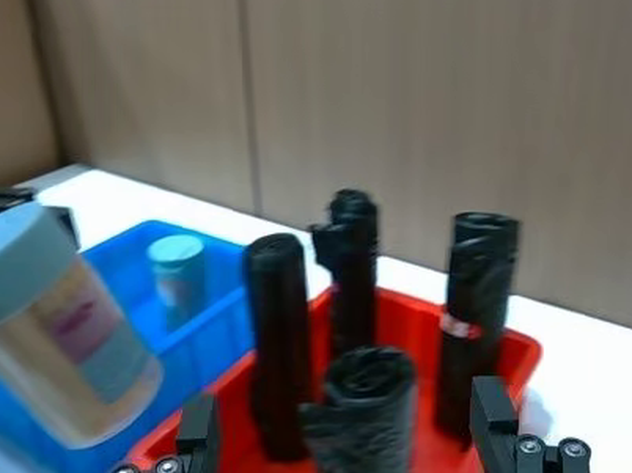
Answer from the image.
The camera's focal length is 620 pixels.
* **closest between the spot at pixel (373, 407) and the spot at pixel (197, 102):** spot at pixel (373, 407)
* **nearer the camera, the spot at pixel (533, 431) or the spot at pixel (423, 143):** spot at pixel (533, 431)
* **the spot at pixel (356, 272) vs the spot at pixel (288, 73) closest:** spot at pixel (356, 272)
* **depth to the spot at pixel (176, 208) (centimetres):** 83.7
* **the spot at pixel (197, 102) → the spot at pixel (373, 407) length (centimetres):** 59.7
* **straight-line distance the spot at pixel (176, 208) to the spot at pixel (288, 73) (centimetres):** 26.3
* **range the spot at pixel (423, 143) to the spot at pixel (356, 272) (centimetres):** 21.4
